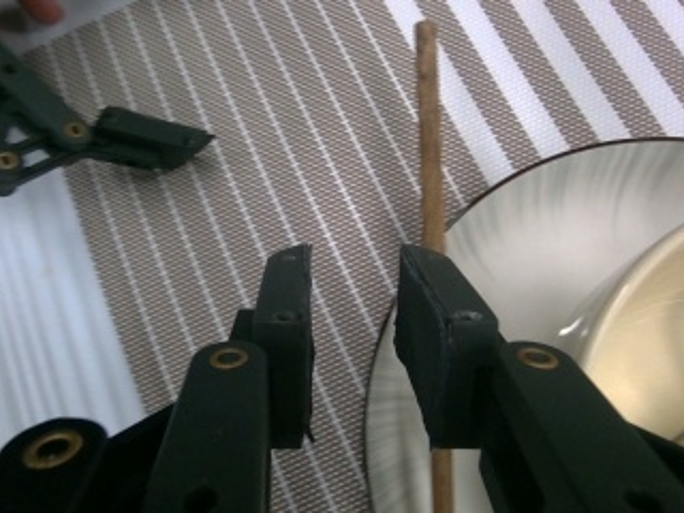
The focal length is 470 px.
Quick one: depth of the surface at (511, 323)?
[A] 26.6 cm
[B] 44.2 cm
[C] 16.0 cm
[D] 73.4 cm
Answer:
C
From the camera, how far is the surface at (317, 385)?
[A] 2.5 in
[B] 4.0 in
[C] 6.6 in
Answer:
C
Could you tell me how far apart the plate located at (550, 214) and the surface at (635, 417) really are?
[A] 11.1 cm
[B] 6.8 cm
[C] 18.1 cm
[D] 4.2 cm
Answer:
B
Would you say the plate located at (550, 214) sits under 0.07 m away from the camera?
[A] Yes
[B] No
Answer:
B
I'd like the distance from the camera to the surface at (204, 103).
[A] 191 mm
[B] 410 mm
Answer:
A
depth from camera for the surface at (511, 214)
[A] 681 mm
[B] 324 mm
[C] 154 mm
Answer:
C
